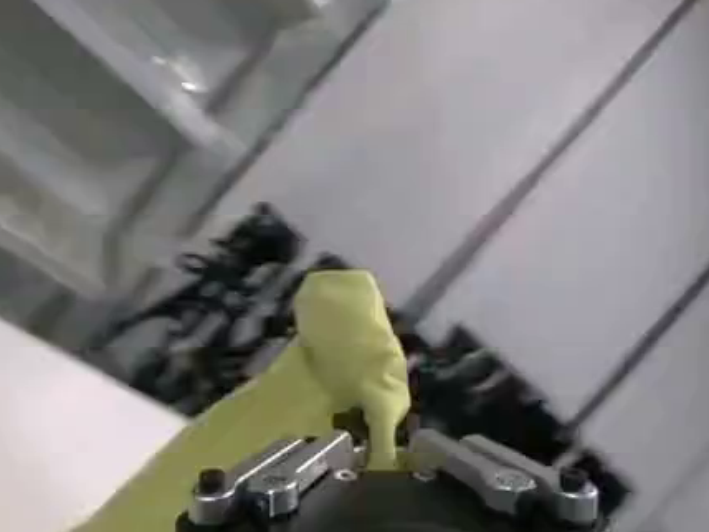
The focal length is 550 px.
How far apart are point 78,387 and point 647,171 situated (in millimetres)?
2485

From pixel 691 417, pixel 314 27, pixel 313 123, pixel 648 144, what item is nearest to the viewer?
pixel 314 27

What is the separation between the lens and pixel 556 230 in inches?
91.40

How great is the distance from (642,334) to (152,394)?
8.162ft

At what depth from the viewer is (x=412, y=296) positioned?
7.007 feet

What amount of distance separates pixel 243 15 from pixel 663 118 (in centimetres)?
186.1

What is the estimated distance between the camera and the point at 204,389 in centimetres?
133.6

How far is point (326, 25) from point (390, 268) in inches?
42.18

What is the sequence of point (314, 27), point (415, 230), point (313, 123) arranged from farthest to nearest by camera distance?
point (415, 230)
point (313, 123)
point (314, 27)

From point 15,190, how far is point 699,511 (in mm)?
3826

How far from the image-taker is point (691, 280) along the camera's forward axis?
2.800 meters

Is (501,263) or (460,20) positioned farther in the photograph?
(501,263)

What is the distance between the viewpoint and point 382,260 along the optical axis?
202.0cm

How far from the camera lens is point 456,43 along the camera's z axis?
1842 millimetres

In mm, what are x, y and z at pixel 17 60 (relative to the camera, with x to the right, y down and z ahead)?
(-729, -444, 1170)

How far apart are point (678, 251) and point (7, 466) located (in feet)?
9.645

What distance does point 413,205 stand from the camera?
1994mm

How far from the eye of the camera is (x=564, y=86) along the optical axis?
2098 mm

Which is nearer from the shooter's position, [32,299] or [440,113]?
[32,299]

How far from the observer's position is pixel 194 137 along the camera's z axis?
1.035m

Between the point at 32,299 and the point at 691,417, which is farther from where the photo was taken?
the point at 691,417

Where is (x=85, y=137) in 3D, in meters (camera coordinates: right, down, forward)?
(-0.632, -0.300, 1.271)

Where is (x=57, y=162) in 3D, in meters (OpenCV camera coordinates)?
(-0.696, -0.241, 1.263)
